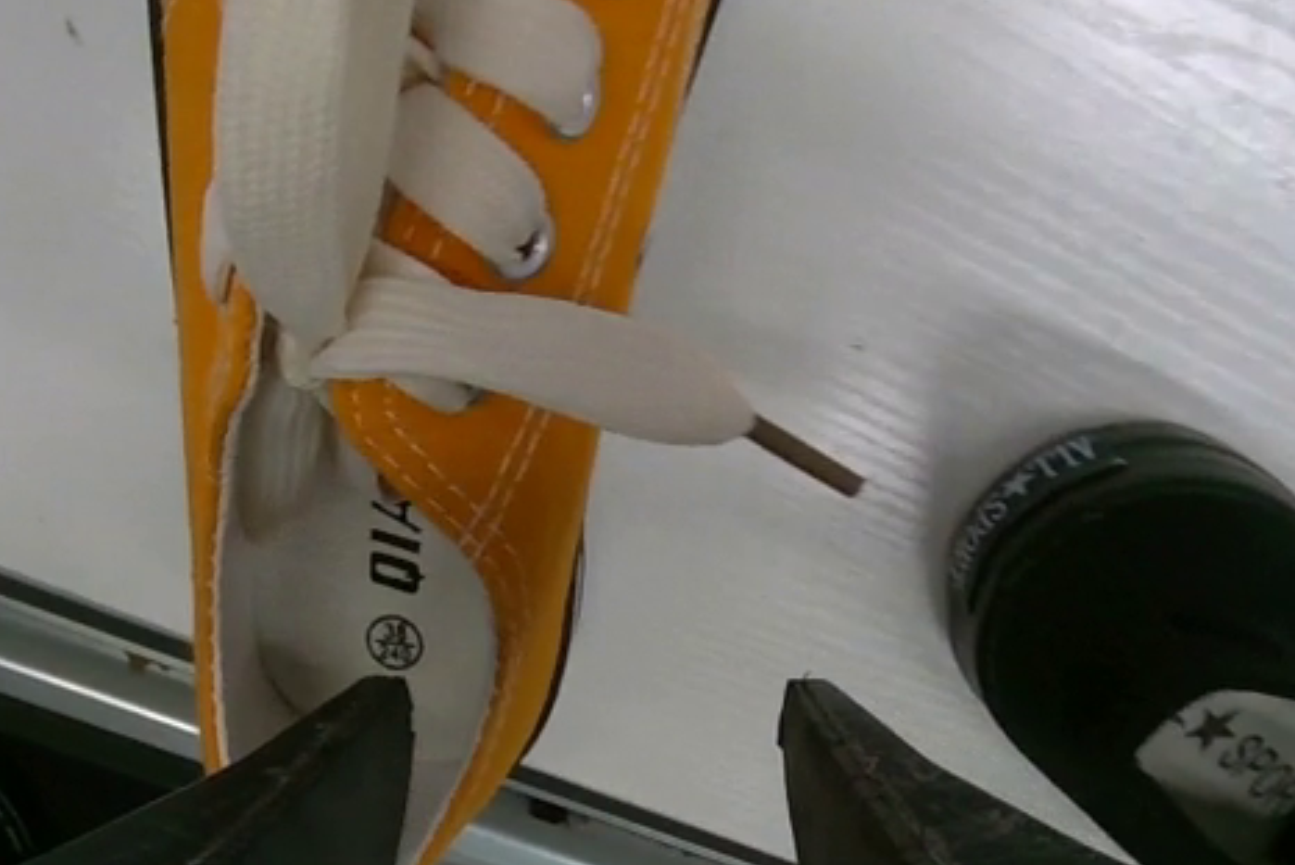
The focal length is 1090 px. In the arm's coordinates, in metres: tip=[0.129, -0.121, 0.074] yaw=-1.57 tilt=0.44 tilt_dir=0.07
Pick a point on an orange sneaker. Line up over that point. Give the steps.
Orange sneaker: pixel (421, 109)
Spot straight below the gripper: (617, 514)
Gap right in the picture ≈ -0.016 m
Gap up in the picture ≈ 0.075 m
Picture right, in the arm's axes = (cos(yaw), sin(yaw)) = (cos(-1.57), sin(-1.57)) = (0.001, -1.000)
Picture up, in the arm's axes = (-sin(yaw), cos(yaw)) = (1.000, 0.001)
Move = gap right · picture right + gap up · picture up = -0.016 · (0.001, -1.000) + 0.075 · (1.000, 0.001) = (0.075, 0.016) m
Goal = tip + move = (0.129, -0.121) + (0.075, 0.016) = (0.204, -0.105) m
Length of the move = √(0.075² + 0.016²) = 0.077 m
Already lined up (within 0.02 m)? 0.077 ≥ 0.02, so no
